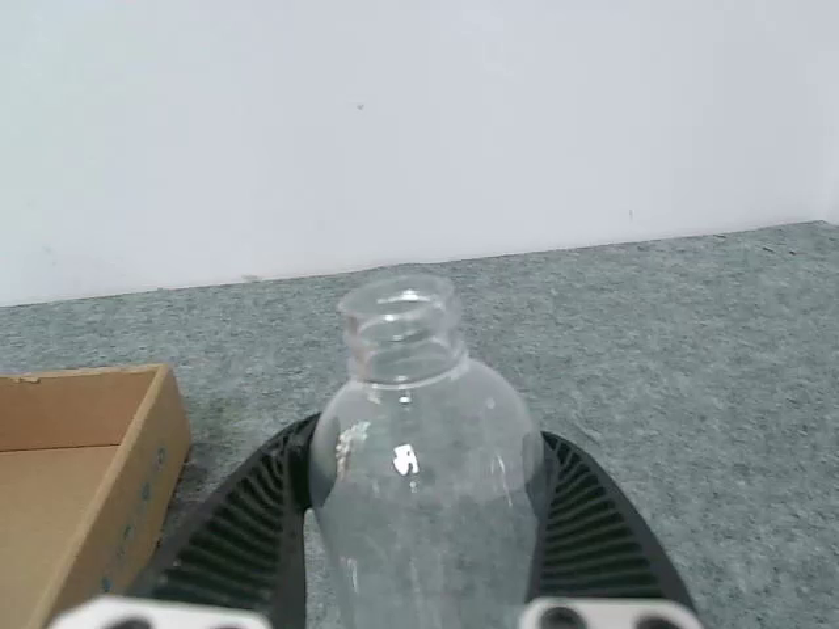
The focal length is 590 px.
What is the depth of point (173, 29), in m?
0.389
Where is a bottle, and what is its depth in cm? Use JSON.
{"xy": [426, 465], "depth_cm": 10.6}
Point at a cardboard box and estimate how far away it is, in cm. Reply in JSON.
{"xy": [95, 439], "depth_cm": 32.2}
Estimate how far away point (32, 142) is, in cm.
40.4
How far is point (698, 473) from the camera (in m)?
0.305
